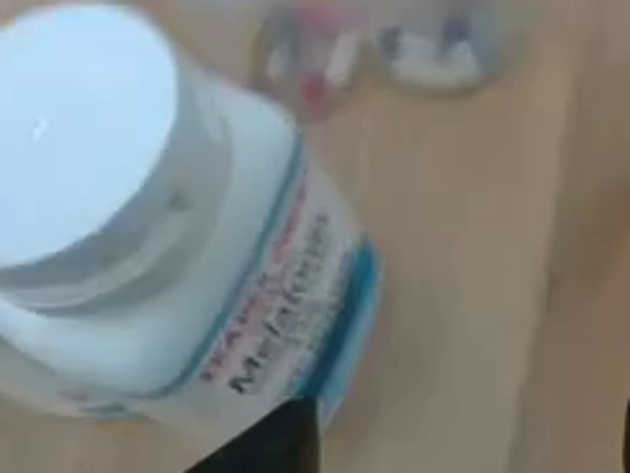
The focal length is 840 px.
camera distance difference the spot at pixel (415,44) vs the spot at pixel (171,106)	0.093 m
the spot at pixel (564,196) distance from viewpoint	0.173 m
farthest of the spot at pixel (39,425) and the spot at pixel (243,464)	the spot at pixel (39,425)
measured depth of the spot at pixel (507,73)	0.189 m
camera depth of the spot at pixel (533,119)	0.181 m
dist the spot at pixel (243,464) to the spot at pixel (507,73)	0.131 m
